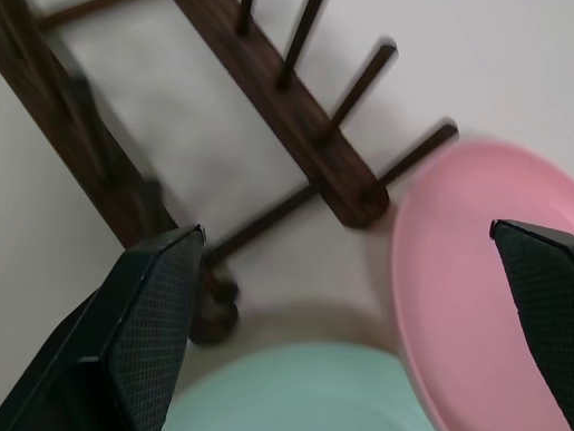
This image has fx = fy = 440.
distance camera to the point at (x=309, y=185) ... 23.3 centimeters
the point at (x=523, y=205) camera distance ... 27.1 centimeters
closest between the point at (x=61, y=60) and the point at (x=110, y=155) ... the point at (x=110, y=155)
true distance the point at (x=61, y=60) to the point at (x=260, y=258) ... 14.2 centimeters
